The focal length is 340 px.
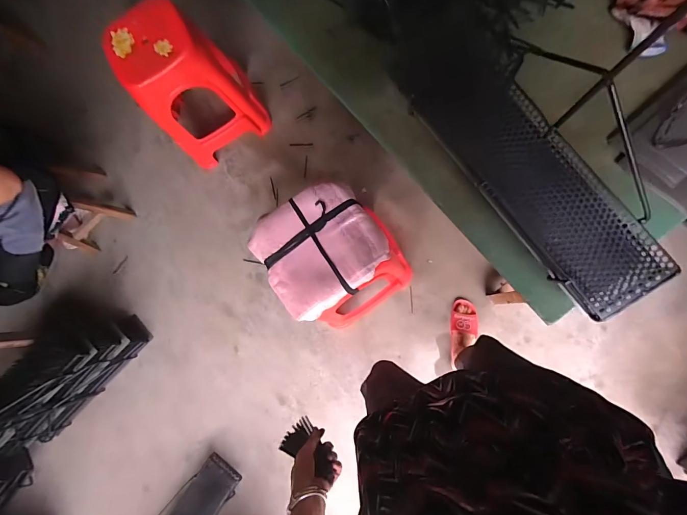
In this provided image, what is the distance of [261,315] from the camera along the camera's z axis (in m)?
1.412

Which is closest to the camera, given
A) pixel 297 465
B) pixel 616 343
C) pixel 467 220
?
pixel 297 465

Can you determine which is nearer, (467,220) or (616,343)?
(467,220)

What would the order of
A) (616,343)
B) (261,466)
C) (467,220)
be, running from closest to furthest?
(467,220) → (616,343) → (261,466)

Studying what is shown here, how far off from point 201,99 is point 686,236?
79.00 inches

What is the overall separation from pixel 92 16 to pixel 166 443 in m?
2.017

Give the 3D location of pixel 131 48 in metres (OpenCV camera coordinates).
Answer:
(-0.675, -0.668, 1.134)

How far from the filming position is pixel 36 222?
1.122 m

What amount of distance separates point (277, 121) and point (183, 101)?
44.8 centimetres

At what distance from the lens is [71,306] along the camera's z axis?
4.594 feet

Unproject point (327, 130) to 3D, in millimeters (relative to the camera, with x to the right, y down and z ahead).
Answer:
(-67, -550, 1498)

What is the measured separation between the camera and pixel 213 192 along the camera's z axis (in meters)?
1.535

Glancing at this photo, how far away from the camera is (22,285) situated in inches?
48.29

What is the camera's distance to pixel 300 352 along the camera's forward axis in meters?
1.353

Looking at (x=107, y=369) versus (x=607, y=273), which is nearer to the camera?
(x=607, y=273)

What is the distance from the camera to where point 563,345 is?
47.77 inches

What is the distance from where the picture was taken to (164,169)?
158.8cm

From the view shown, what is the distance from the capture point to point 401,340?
1314 millimetres

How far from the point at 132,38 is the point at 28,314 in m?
1.023

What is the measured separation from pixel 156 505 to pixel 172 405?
37.8cm

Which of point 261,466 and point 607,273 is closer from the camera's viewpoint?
point 607,273

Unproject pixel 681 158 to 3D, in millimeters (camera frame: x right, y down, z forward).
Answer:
(651, -190, 639)

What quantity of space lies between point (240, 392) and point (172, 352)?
345mm
